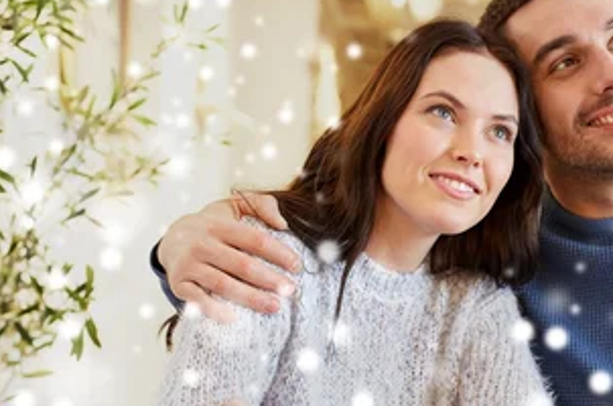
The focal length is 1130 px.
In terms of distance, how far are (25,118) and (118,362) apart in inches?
62.4

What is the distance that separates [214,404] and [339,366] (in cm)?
21

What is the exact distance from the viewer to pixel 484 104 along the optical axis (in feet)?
4.34

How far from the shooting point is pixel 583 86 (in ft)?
4.80

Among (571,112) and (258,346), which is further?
(571,112)

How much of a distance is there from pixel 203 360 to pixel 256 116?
14.2 ft

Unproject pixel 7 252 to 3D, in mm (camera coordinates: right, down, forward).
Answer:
(-538, 91, 2105)

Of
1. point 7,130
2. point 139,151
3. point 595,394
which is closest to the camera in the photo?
point 595,394

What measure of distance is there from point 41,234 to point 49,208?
209 millimetres

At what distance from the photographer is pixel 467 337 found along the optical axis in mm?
1310

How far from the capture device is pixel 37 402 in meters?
2.38

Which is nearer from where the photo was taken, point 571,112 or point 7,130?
point 571,112

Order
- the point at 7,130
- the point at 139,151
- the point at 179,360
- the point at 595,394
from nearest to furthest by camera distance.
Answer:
the point at 179,360 < the point at 595,394 < the point at 7,130 < the point at 139,151

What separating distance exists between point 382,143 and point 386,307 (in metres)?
0.20

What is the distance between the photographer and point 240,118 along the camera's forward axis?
16.5 feet

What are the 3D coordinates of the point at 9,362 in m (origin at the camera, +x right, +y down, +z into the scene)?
(-0.53, 0.29, 2.09)

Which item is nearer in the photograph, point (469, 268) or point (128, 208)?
point (469, 268)

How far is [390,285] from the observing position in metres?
1.35

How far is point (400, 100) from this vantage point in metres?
1.35

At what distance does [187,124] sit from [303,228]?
312 centimetres

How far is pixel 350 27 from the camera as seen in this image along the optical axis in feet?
24.9

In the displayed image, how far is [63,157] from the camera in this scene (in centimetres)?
211

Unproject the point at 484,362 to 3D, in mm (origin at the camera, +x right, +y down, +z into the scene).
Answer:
(202, 182, 1278)
